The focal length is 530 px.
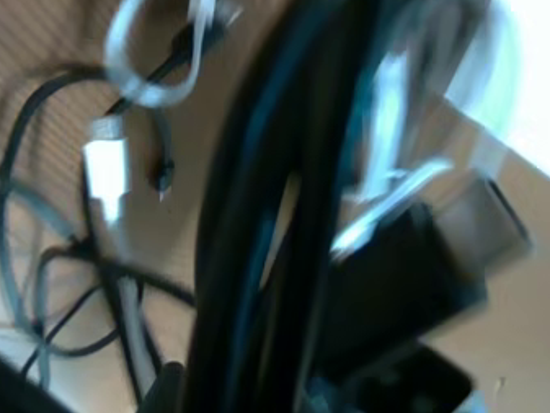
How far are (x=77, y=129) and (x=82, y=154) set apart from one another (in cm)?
2.1

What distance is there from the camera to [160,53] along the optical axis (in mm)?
248

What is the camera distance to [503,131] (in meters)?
0.868

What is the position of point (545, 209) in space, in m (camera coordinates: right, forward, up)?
(0.424, 0.872, -0.005)

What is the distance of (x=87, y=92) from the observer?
0.749 feet

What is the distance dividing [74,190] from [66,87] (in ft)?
0.248

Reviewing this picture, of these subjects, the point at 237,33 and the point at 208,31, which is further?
the point at 237,33

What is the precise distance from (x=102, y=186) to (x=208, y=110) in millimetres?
80

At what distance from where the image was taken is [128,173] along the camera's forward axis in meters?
0.305

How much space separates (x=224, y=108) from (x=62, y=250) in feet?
0.441

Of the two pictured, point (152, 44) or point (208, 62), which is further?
point (208, 62)

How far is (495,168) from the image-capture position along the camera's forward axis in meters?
0.895

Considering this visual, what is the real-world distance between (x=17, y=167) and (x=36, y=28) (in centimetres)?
7.1

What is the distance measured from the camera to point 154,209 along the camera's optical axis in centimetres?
37.1

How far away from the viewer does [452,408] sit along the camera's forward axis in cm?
20.2

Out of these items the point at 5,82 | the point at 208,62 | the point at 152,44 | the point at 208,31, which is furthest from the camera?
the point at 208,62

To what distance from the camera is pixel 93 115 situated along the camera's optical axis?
0.244m

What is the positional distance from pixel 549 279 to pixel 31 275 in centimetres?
77.9

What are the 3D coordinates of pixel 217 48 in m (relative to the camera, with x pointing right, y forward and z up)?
(-0.031, 0.283, 0.085)

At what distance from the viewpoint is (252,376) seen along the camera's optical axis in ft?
0.262

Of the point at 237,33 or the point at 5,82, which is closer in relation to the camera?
the point at 5,82

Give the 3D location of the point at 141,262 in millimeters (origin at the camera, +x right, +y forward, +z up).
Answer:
(-109, 420, -45)

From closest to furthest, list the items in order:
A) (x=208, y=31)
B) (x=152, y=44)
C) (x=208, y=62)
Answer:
(x=152, y=44) < (x=208, y=31) < (x=208, y=62)
